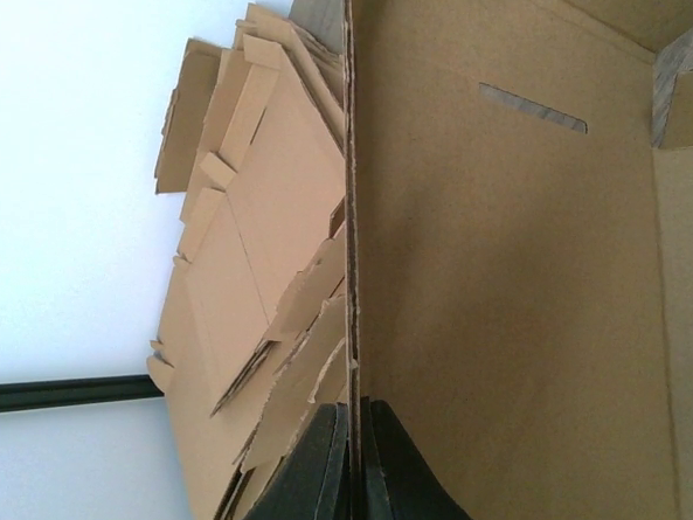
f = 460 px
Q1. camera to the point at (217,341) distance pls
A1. 53.8cm

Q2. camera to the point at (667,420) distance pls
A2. 17.1cm

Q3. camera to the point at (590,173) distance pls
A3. 17.7cm

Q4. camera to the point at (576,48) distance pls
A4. 18.7cm

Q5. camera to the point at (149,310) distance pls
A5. 70.2cm

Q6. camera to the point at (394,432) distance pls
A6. 7.5cm

